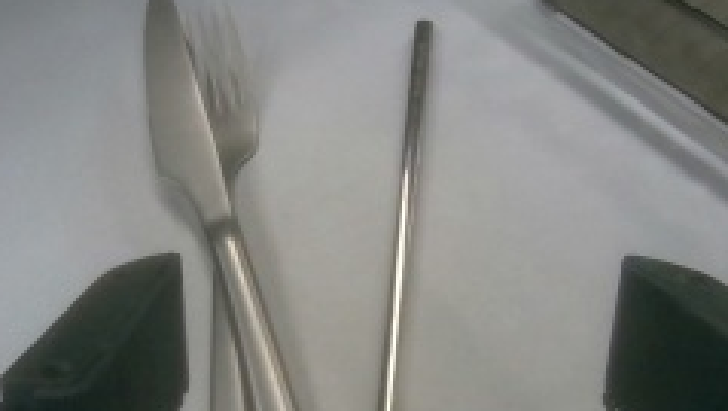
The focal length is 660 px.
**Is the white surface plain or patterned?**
The white surface looks plain, with no clear pattern.

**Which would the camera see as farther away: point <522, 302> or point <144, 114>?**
Point <144, 114>

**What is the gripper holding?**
The gripper isn't holding anything.

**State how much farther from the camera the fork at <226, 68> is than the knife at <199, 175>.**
5.0 cm

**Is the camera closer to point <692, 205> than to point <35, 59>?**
Yep

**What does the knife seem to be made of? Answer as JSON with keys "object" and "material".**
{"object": "knife", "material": "metal"}

